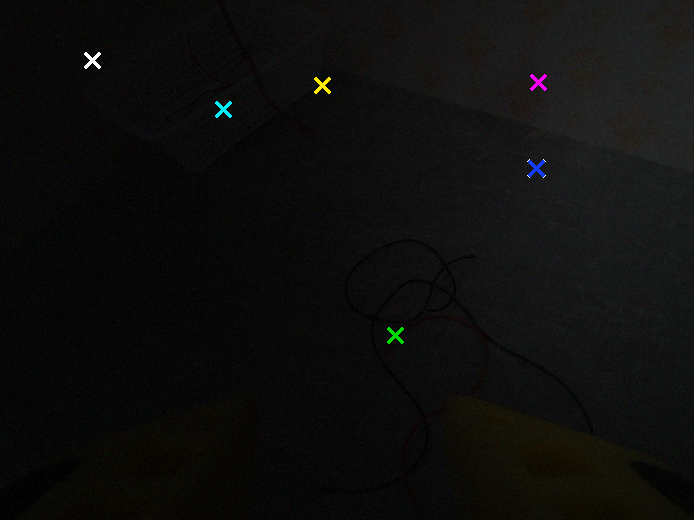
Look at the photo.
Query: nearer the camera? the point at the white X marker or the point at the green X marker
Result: point at the green X marker
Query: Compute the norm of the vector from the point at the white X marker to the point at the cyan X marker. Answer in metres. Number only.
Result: 0.277
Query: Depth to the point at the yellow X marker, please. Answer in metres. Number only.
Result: 0.741
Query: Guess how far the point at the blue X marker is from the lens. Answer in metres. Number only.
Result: 0.544
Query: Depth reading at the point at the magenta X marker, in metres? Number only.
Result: 0.546
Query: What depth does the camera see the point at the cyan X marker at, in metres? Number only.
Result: 0.593
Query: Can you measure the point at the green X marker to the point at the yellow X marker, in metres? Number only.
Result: 0.495
